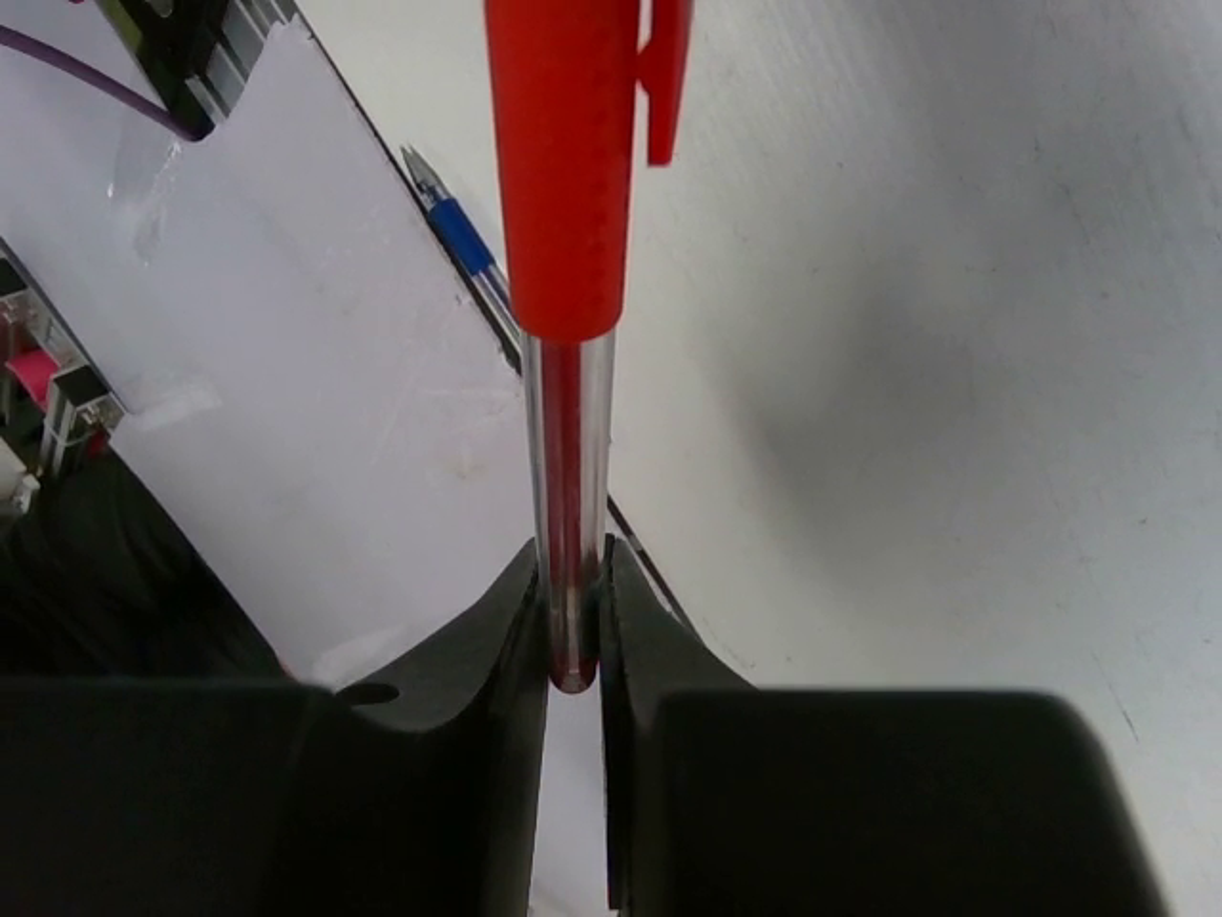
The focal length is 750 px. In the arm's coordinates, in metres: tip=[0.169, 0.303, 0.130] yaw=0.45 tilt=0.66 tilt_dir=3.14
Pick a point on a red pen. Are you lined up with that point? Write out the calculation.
Red pen: at (569, 190)
Where the gripper would land, going straight down: (815, 342)
Error right in the picture ~ 0.028 m (measured parallel to the ground, though from here the point appears left of the landing spot)
Error up in the picture ~ 0.082 m
Picture right, in the arm's axes = (cos(yaw), sin(yaw)) = (cos(0.45), sin(0.45)) = (0.900, 0.435)
Picture up, in the arm's axes = (-sin(yaw), cos(yaw)) = (-0.435, 0.900)
Move = error right * picture right + error up * picture up = 0.028 * (0.900, 0.435) + 0.082 * (-0.435, 0.900) = (-0.010, 0.086) m
New position = tip + move = (0.169, 0.303) + (-0.010, 0.086) = (0.159, 0.389) m
Length of the move = sqrt((-0.010)**2 + 0.086**2) = 0.087 m
Lined up (within 0.02 m)? 0.087 >= 0.02, so no
